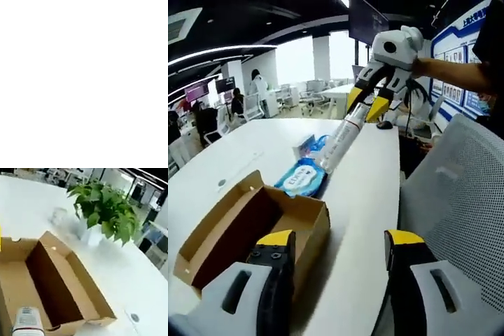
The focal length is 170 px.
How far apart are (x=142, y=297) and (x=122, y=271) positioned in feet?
0.545

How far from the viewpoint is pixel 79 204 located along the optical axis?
78.5 cm

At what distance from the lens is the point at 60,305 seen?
0.393 meters

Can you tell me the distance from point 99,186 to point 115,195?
93 millimetres

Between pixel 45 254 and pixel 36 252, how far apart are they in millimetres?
49

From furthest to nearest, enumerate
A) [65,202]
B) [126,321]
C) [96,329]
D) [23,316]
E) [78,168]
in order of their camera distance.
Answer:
[78,168]
[65,202]
[126,321]
[96,329]
[23,316]

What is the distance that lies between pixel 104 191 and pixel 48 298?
49.8 cm

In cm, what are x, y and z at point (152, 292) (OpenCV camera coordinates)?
(36.2, 19.0, 80.9)

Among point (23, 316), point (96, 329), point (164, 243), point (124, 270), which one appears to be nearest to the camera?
point (23, 316)

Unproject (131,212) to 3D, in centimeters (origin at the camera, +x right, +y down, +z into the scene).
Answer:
(23.2, -18.2, 76.9)

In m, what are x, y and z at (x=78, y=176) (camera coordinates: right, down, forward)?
(-0.049, -2.711, 5.755)

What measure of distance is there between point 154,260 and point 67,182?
3.843 m

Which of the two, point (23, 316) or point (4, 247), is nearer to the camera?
point (23, 316)

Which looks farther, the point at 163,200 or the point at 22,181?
the point at 163,200

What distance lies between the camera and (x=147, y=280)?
2.912 feet

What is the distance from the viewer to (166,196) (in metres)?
5.192

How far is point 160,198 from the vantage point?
5.316m

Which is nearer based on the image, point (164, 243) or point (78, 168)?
point (164, 243)

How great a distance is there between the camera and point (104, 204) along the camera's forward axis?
72.8cm

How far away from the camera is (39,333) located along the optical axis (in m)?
0.122

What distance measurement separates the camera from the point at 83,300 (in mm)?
497

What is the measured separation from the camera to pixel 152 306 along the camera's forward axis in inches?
27.44

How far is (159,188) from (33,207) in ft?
18.966
